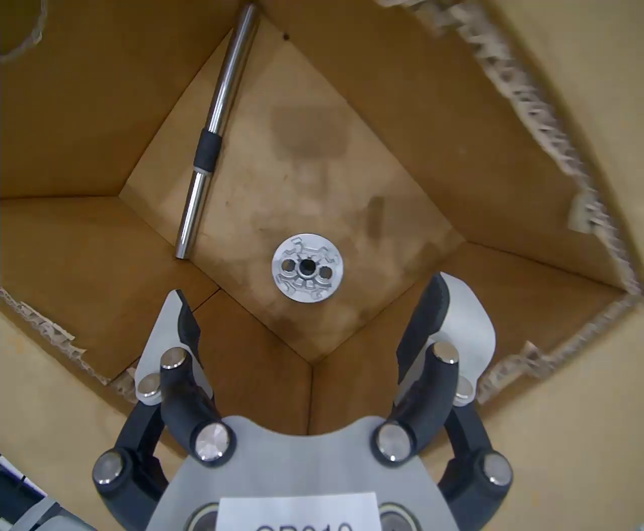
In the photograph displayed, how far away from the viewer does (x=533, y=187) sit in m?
0.108

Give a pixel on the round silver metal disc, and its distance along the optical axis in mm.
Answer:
[307, 274], 253 mm

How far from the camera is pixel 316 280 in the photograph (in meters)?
0.254

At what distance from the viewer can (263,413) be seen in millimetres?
201

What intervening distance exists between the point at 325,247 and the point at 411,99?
0.144m

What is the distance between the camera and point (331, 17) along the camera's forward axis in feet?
0.419

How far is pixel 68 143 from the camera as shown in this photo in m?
0.167

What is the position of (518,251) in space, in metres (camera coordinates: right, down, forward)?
(0.148, -0.011, 0.165)

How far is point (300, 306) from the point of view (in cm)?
27.5

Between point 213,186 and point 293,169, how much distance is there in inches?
3.21

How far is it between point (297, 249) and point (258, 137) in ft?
0.369

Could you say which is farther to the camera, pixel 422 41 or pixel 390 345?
pixel 390 345

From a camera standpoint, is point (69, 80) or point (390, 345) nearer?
point (69, 80)

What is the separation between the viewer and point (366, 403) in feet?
0.628

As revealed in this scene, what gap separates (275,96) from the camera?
21.2cm

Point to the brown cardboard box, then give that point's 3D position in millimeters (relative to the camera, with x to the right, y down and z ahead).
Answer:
(402, 125), at (65, -98, 165)

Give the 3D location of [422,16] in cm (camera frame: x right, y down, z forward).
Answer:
(4.3, -9.6, 8.4)

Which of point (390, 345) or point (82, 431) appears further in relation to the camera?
point (390, 345)

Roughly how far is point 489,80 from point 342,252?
0.182 metres

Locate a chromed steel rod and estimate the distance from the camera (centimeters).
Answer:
[211, 136], 21.3 centimeters
